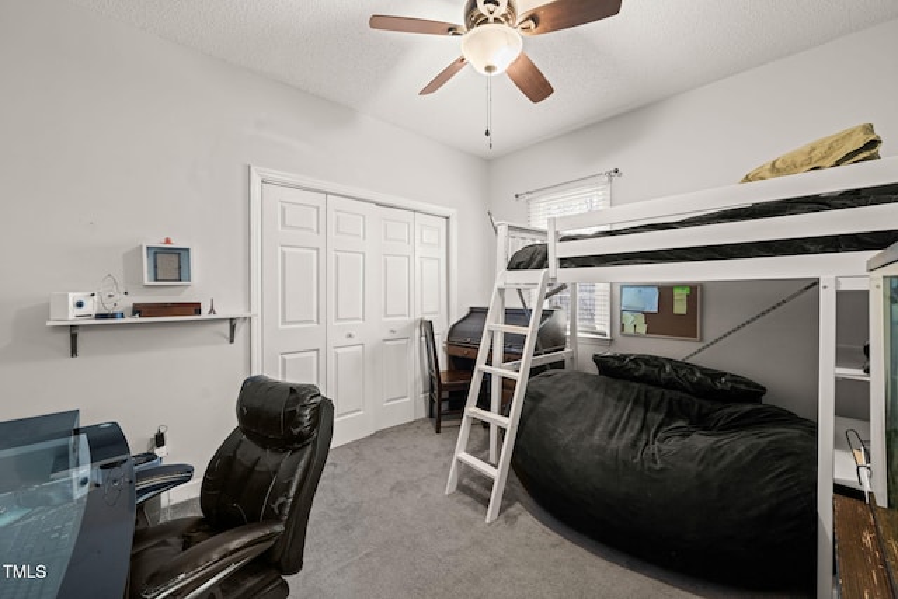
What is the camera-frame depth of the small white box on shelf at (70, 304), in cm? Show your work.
Edges: (49, 306), (96, 306)
True size across the view ≈ 23.6 cm
Apparent size = 96 − 49 = 47 px
Focal length ≈ 370 px
Distance = focal length × true size / apparent size = 370 × 23.6 / 47 = 185.8 cm
